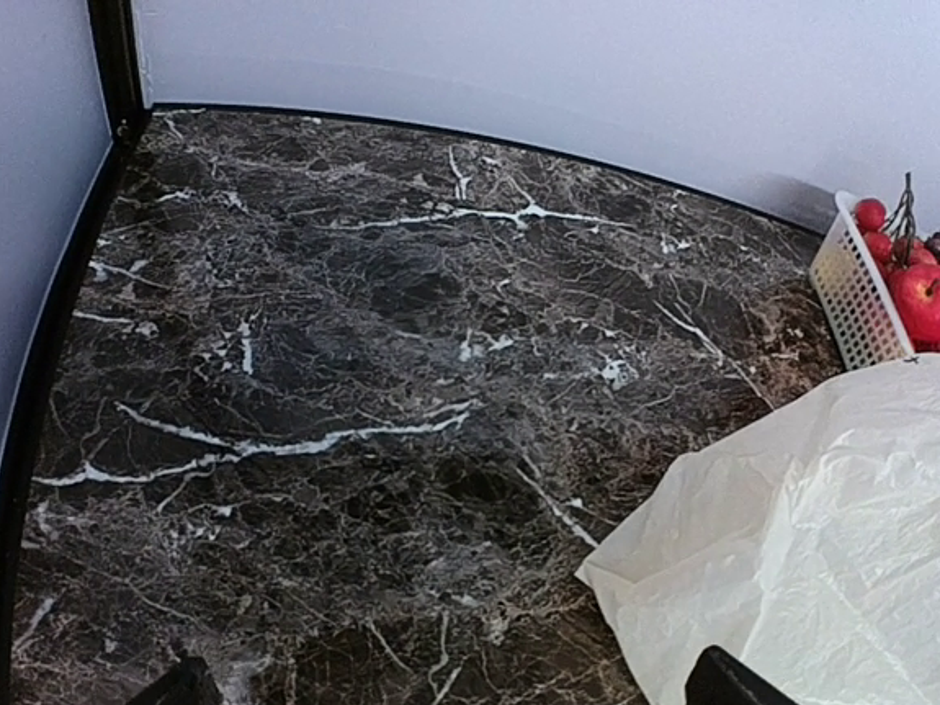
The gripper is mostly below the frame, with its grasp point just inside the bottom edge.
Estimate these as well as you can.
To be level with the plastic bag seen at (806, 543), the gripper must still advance 132 millimetres.
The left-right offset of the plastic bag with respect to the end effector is 189 millimetres right.
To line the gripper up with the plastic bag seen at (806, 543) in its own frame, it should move 189 millimetres right and 85 millimetres down.
